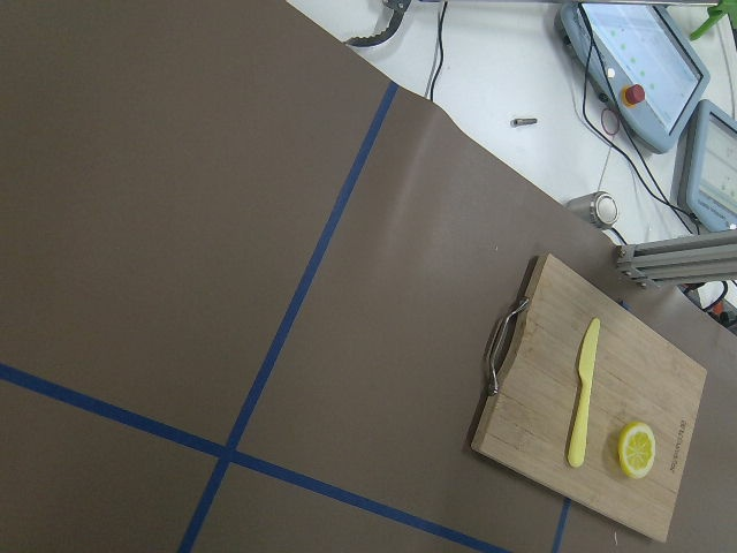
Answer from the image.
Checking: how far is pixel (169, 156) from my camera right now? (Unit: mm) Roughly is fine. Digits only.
451
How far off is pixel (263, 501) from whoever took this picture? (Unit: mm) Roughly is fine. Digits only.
463
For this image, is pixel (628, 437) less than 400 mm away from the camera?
no
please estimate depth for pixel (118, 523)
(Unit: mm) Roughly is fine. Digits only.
411
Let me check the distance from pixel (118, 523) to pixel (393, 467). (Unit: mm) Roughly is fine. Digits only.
244
